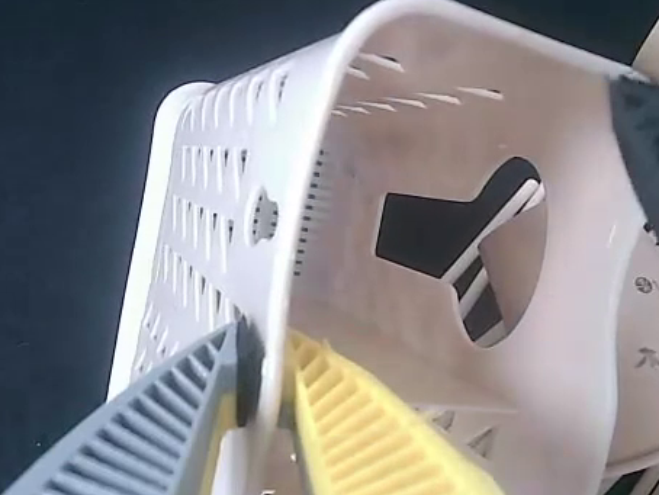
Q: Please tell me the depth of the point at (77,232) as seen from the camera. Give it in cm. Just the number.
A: 30.5
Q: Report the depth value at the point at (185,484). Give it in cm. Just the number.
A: 9.2
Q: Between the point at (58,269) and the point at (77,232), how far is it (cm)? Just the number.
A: 1.9
